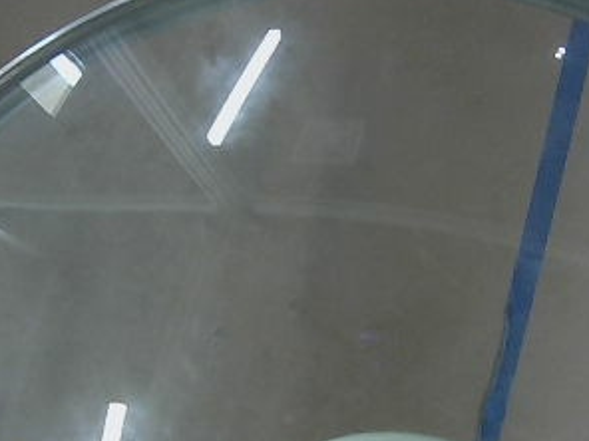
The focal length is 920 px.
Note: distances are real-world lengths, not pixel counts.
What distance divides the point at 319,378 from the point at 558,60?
14.0cm

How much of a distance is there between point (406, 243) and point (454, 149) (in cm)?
3.8

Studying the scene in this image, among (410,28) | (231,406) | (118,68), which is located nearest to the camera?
(118,68)

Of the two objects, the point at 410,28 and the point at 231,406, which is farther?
the point at 231,406

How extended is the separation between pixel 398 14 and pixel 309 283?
0.097 meters

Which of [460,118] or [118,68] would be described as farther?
[460,118]

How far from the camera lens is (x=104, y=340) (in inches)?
11.62

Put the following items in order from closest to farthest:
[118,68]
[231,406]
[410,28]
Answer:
1. [118,68]
2. [410,28]
3. [231,406]

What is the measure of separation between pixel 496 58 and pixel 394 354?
112 mm

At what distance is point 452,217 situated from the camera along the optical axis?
1.097 ft

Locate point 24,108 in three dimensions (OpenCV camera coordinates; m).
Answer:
(-0.059, -0.025, 0.204)

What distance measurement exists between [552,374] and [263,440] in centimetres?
11.6

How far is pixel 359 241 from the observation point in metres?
0.327

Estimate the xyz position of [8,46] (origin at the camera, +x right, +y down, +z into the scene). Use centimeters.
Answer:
(-10.4, -6.3, 34.1)

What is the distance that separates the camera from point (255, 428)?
0.325 m

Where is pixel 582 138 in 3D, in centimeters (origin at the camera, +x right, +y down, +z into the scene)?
(10.3, -3.0, 32.8)

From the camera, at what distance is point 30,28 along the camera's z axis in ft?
1.118

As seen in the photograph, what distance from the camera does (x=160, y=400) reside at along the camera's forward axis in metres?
0.313

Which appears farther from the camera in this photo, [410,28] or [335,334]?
[335,334]

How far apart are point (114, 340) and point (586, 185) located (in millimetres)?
175

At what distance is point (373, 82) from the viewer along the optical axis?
301 mm

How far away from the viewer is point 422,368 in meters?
0.342

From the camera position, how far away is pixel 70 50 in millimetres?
201
